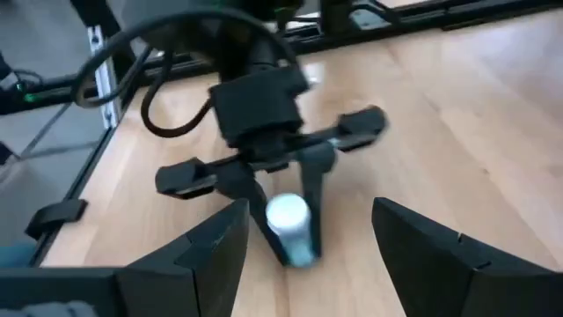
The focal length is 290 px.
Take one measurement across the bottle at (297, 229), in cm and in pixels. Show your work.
Actual span ~ 2.7 cm
Opposite edges: (274, 233), (311, 227)
Apparent span = sqrt((311 - 274)**2 + (233 - 227)**2) = 37 px
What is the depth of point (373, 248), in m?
0.223
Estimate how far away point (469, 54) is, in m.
0.390
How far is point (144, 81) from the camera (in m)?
0.491
